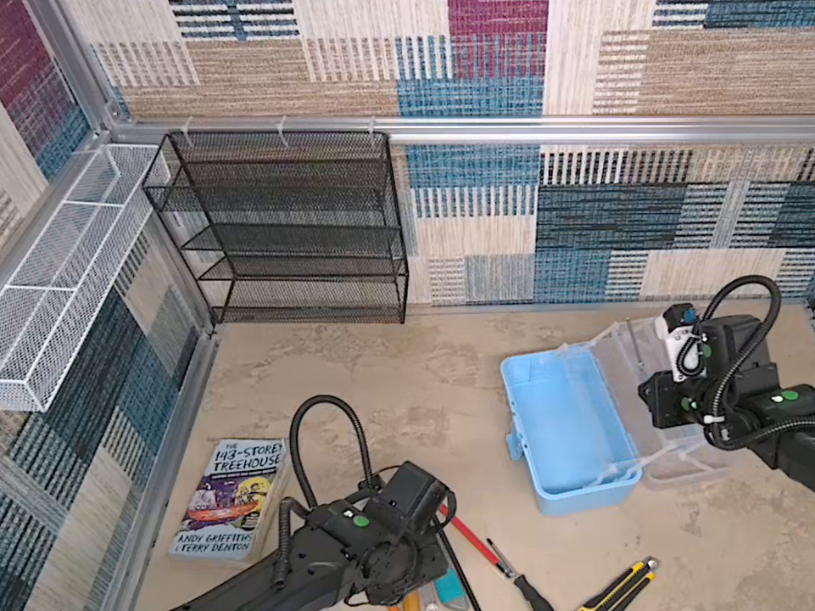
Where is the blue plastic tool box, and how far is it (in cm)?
(575, 448), 105.0 cm
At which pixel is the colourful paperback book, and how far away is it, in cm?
(234, 496), 96.5 cm
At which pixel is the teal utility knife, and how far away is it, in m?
(451, 591), 0.886 m
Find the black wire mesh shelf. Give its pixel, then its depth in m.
(320, 242), 1.162 m
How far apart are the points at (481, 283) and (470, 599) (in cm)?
59.9
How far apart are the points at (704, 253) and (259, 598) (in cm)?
98.3
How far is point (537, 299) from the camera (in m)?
1.26
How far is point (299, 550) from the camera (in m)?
0.56
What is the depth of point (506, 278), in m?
1.23
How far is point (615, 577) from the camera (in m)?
0.90
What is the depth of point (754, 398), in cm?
63.5
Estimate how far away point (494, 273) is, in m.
1.22
